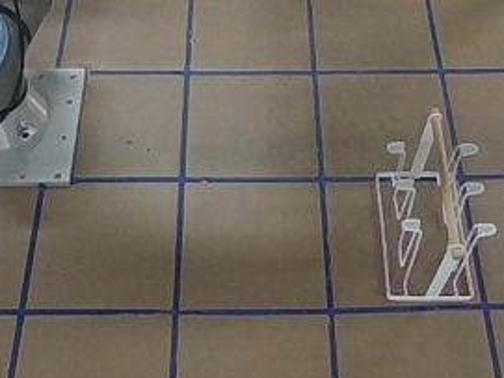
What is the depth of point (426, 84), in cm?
128.2
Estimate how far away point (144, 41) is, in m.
1.34
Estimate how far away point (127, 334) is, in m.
1.05
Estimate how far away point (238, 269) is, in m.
1.10
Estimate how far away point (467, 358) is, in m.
1.02
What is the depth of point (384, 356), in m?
1.03
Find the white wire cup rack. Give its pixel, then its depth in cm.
(426, 244), 111.4 cm
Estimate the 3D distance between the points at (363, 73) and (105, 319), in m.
0.66
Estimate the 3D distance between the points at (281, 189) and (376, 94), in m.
0.27
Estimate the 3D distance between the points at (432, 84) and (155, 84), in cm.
51.9
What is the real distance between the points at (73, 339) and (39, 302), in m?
0.09
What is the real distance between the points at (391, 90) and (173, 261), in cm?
52.0
